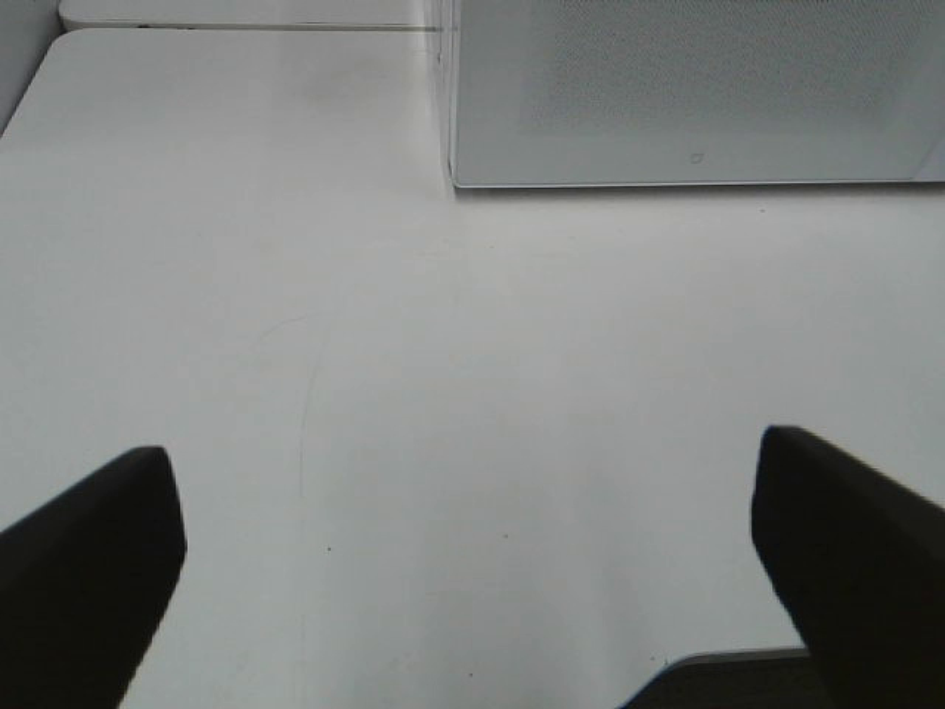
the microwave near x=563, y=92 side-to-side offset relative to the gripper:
0.07 m to the right
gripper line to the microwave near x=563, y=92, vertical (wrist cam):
0.04 m up
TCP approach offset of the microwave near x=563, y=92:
0.39 m
